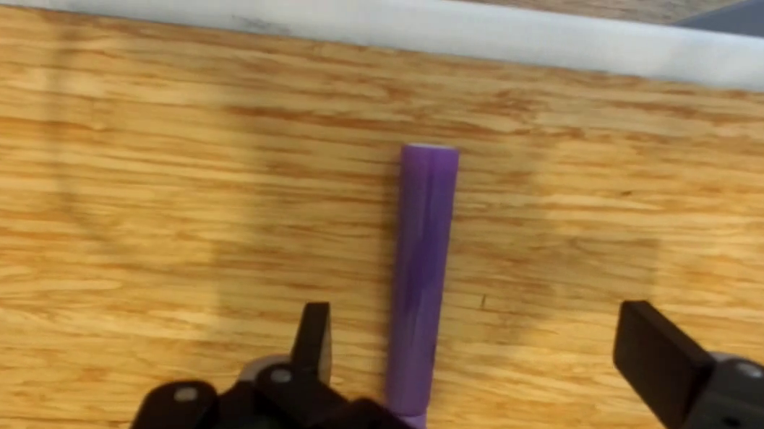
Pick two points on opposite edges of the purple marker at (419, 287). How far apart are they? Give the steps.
Physical size ≈ 1.7 cm
Endpoints: (393, 285), (442, 289)
Size in the image = √((442 − 393)² + (289 − 285)²) = 49 px
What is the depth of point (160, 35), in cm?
15.8
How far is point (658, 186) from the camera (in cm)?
18.6
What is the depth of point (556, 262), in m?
0.190
